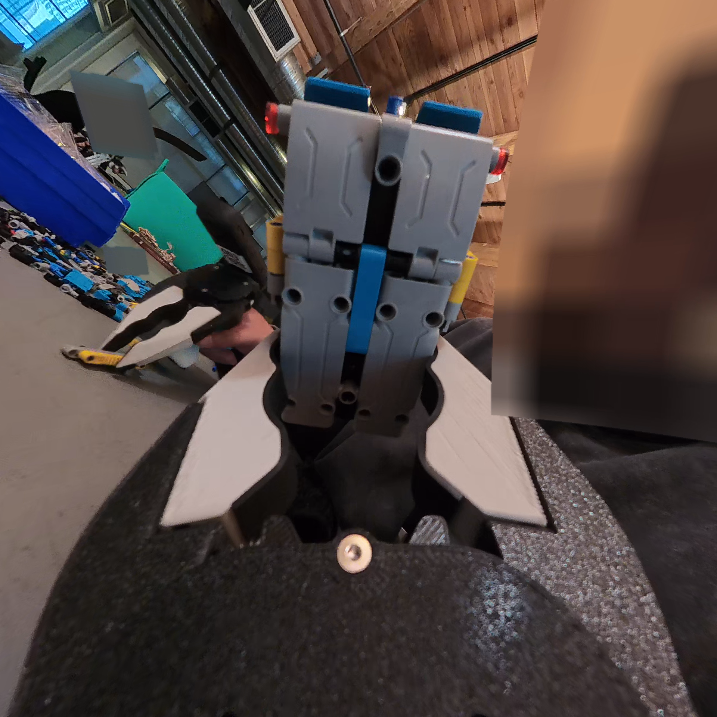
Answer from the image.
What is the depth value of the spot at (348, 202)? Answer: Roughly 8.8cm from the viewpoint.
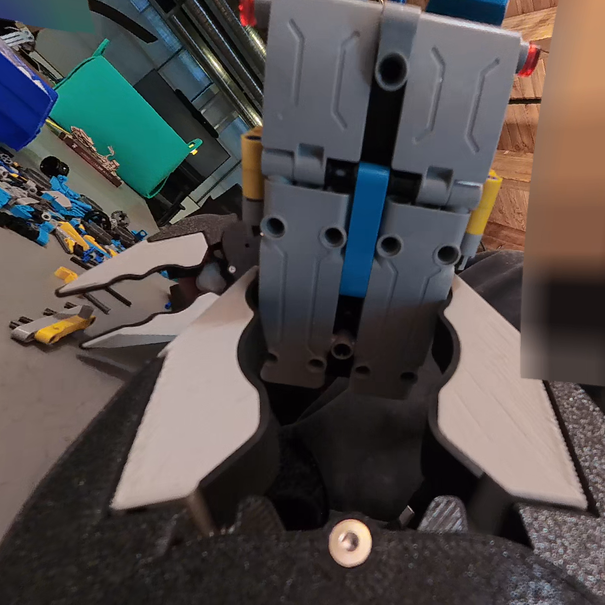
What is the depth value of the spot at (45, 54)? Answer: Roughly 510.3cm from the viewpoint.
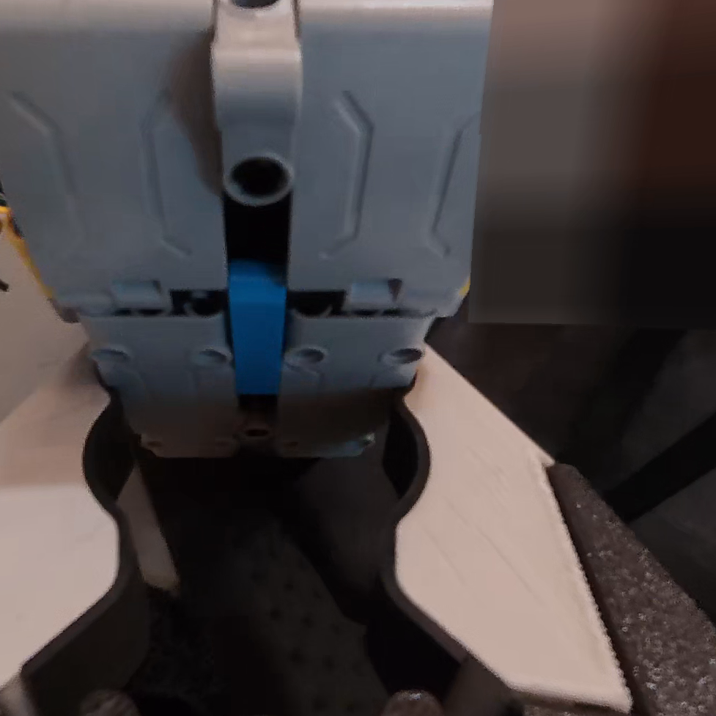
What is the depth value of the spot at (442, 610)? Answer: Roughly 7.0cm from the viewpoint.
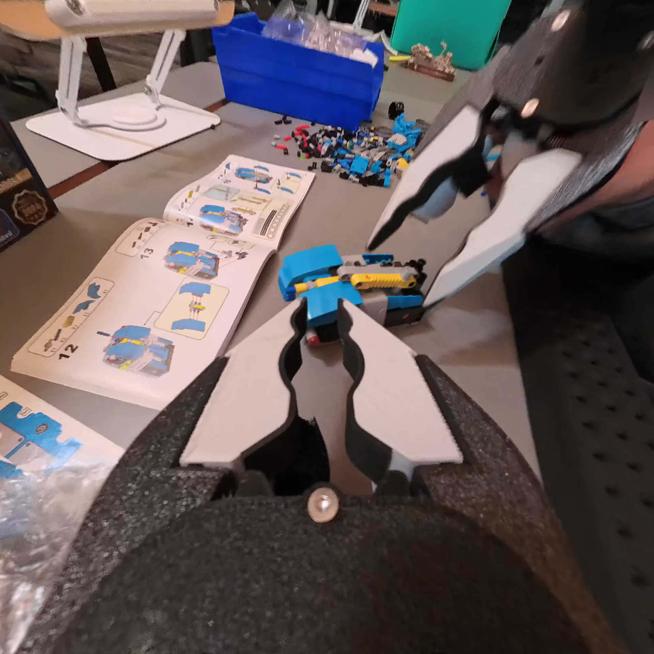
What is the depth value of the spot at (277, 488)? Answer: Roughly 16.6cm from the viewpoint.
